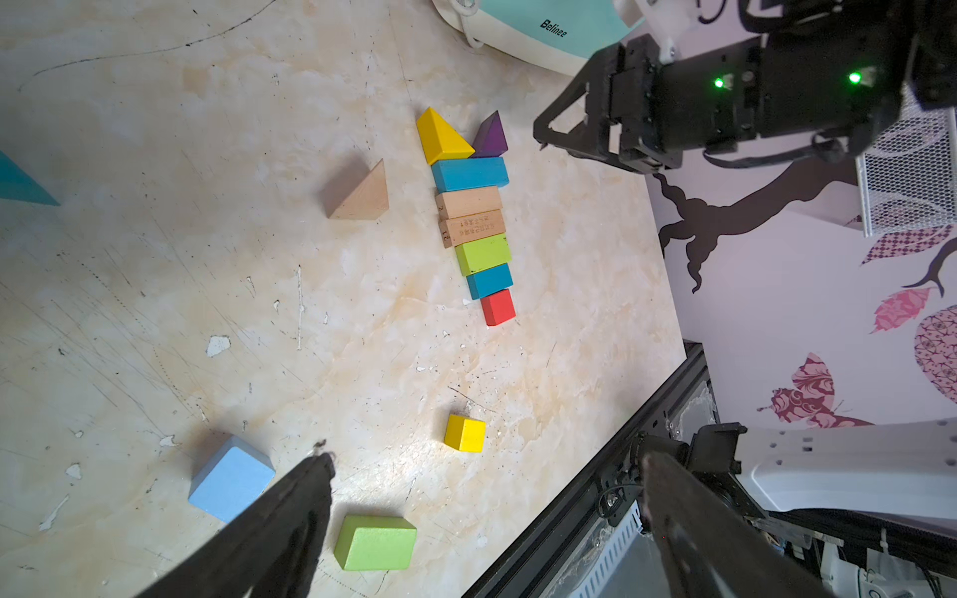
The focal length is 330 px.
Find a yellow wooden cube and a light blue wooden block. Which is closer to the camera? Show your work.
Yellow wooden cube: at (463, 430), depth: about 29.2 cm
Light blue wooden block: at (237, 474), depth: about 19.0 cm
Comparison: 19.0 < 29.2
Closer to the camera: light blue wooden block
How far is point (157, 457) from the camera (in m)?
0.192
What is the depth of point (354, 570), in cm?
22.7
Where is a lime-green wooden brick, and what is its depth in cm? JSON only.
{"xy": [483, 254], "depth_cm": 34.3}
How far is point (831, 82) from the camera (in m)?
0.177
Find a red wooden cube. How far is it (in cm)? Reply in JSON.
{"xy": [496, 304], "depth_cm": 34.6}
